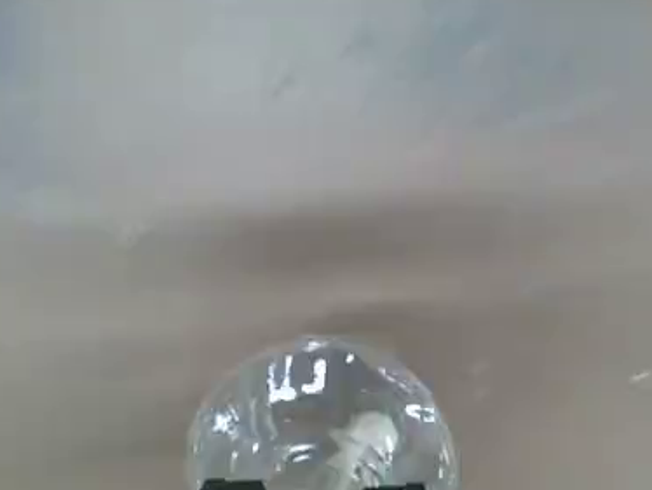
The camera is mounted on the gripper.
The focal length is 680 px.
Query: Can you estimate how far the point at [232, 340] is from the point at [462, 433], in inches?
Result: Estimated: 4.7 in.
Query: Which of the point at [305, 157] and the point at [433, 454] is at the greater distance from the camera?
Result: Probably the point at [305, 157].
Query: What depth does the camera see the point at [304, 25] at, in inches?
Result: The depth is 11.5 in.
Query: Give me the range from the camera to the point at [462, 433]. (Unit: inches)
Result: About 12.7 in from the camera.
